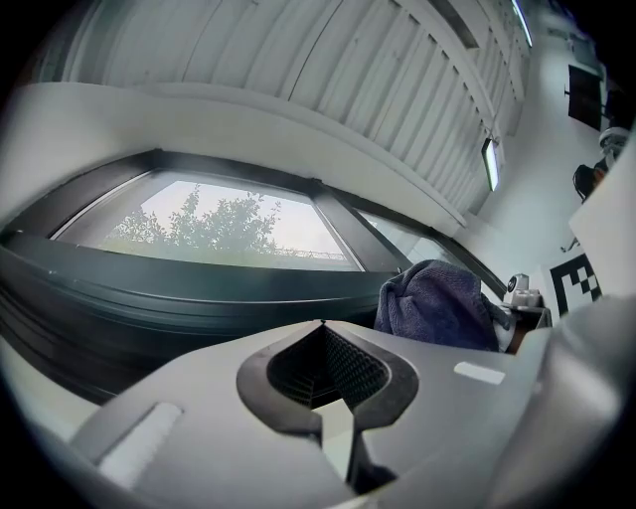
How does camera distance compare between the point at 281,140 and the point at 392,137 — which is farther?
the point at 392,137

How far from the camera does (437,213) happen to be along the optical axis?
152.3cm

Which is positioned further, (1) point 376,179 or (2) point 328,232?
(1) point 376,179

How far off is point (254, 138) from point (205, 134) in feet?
0.861

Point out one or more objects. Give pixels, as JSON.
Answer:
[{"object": "bar", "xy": [149, 297]}, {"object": "cloth", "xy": [437, 304]}]

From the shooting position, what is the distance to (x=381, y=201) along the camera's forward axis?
1.149 meters

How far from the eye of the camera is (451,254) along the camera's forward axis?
1396mm

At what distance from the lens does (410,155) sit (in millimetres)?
1230

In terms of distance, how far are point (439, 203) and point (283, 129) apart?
5.799 ft

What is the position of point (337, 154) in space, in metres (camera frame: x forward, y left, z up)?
(0.823, -0.102, 0.589)

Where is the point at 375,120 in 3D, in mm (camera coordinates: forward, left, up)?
(946, -438, 1050)

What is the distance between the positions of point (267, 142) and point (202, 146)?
34.9 cm

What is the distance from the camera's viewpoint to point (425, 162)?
1.322m

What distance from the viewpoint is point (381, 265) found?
365 millimetres

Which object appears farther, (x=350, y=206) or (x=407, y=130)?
(x=407, y=130)

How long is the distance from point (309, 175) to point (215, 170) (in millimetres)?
531

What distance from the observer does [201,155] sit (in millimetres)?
582

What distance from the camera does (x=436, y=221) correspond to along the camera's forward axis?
1614 mm
